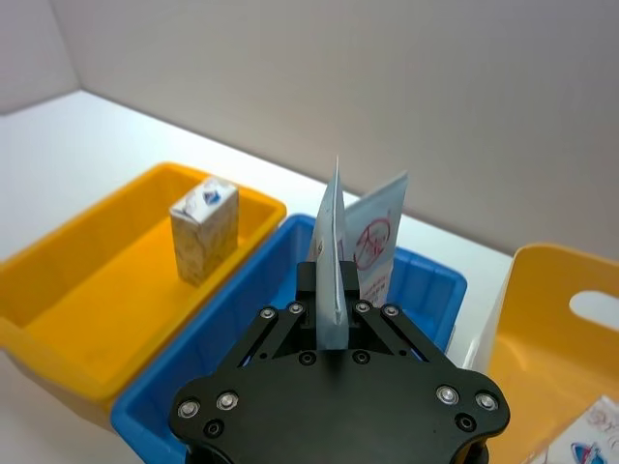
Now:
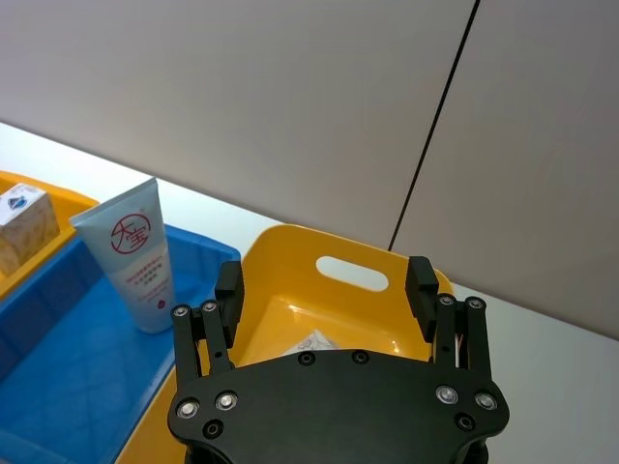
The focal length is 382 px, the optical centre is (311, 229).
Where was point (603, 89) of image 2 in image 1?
out of view
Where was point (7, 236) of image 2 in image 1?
[200, 235]
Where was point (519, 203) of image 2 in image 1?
out of view
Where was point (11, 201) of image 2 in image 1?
[206, 196]
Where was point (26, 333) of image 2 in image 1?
[213, 350]
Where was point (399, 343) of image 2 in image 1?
out of view
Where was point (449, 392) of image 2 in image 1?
on the gripper
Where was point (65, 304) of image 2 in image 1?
[246, 320]
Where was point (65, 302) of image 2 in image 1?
[247, 316]
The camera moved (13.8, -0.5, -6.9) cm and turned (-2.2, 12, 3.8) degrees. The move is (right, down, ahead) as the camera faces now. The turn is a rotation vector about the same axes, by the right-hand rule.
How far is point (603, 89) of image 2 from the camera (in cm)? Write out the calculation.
Match in image 1: out of view, so can't triangulate
Depth: about 28.4 cm
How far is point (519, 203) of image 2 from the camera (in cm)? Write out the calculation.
Match in image 1: out of view, so can't triangulate
Depth: about 36.9 cm
